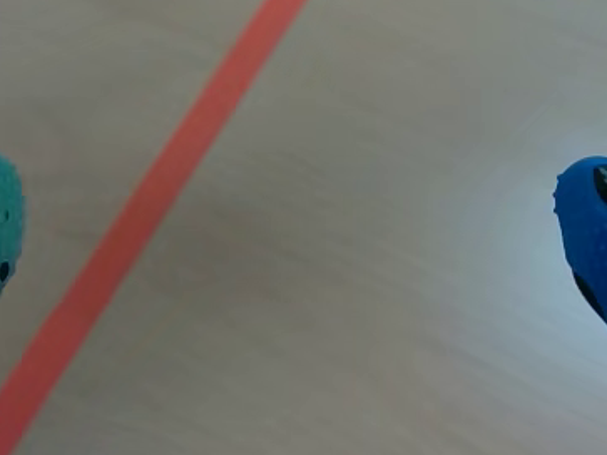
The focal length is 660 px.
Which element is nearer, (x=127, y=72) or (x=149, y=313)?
(x=149, y=313)

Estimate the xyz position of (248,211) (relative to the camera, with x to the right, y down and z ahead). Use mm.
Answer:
(-24, -7, 294)

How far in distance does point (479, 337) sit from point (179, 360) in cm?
12.2

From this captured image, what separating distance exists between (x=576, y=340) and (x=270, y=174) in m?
0.15

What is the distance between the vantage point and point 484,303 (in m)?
0.26

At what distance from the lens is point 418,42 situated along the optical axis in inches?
12.01

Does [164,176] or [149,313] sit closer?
[149,313]

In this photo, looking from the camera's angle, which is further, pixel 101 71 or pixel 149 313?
pixel 101 71

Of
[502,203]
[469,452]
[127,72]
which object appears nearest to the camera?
[469,452]

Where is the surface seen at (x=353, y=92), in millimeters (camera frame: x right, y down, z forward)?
(24, -63, 303)

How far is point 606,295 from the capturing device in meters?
0.10

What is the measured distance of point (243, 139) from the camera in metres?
0.31

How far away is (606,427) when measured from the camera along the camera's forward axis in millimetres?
235

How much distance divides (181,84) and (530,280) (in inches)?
7.47

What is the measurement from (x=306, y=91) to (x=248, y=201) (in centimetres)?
6.0

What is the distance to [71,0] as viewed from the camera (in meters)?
0.36

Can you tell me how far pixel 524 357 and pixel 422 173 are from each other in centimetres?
8.7

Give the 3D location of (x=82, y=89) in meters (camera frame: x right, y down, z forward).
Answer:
(-0.112, -0.071, 0.337)

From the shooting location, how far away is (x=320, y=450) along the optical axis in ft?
0.83

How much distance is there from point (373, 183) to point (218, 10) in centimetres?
13.0

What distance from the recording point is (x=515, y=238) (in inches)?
10.41

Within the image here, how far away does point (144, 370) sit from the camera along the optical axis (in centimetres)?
28.0

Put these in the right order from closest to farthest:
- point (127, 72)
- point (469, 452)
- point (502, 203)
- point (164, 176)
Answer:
1. point (469, 452)
2. point (502, 203)
3. point (164, 176)
4. point (127, 72)
